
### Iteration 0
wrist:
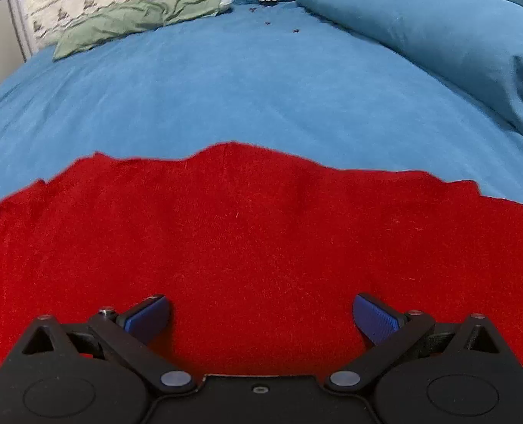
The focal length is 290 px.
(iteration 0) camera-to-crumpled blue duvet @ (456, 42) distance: 24.8 cm.

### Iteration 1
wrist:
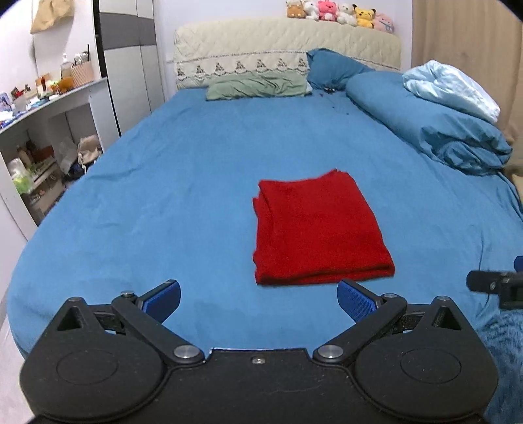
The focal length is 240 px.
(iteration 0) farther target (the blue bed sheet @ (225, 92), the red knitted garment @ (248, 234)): The blue bed sheet.
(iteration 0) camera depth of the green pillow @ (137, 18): 66.5 cm.
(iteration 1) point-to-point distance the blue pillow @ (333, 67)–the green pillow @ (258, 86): 56.2 cm.
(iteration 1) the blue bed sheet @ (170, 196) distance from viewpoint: 50.7 cm.
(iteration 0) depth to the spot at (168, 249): 15.4 cm.
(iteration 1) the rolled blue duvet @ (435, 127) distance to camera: 54.9 cm.
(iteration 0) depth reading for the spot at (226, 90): 32.1 cm.
